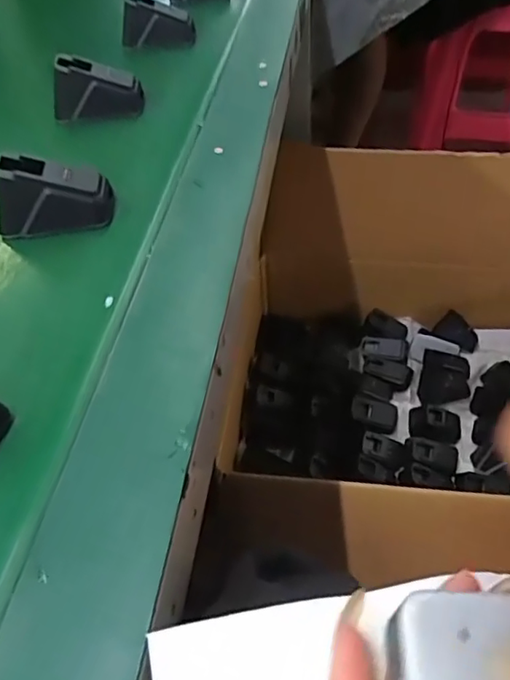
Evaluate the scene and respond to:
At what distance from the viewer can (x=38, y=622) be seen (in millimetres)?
203

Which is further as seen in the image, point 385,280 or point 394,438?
point 385,280

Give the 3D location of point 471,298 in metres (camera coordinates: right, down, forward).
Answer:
(0.323, -0.063, 0.839)

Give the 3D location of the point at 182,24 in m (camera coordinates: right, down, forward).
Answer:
(-0.070, -0.307, 0.552)

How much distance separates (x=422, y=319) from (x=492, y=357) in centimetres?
11.7

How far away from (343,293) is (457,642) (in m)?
0.729

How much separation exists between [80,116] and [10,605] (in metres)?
0.374

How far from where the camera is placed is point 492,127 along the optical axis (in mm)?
1507

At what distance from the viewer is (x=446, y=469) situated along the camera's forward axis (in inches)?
28.01

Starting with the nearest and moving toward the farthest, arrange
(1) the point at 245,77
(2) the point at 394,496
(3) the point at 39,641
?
(3) the point at 39,641 < (1) the point at 245,77 < (2) the point at 394,496

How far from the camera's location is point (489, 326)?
2.850 ft

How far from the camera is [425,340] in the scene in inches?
32.81

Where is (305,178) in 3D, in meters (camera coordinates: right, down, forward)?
(0.066, -0.210, 0.734)

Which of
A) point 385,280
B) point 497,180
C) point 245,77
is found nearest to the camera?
point 245,77

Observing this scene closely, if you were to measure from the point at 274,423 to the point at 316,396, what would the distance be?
68mm

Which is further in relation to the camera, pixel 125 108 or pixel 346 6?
pixel 346 6

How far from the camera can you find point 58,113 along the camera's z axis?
458 mm

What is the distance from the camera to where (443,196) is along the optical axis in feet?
2.367

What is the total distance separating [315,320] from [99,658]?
721mm

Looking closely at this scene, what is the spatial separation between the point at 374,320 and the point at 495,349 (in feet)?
0.638

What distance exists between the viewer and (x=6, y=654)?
19.8cm

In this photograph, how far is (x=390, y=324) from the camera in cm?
86.5

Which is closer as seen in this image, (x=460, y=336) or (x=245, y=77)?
(x=245, y=77)
